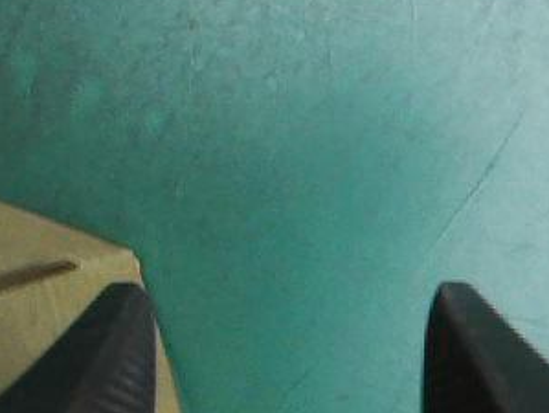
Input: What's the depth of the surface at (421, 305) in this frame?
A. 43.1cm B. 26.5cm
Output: B
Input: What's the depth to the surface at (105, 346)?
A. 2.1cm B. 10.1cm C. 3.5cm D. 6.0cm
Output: B
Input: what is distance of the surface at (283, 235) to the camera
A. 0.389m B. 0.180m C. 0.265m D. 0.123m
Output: C
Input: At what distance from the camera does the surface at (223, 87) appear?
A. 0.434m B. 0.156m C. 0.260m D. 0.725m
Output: C
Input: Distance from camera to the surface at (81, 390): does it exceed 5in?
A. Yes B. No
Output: B
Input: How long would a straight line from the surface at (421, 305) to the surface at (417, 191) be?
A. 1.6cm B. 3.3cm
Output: B
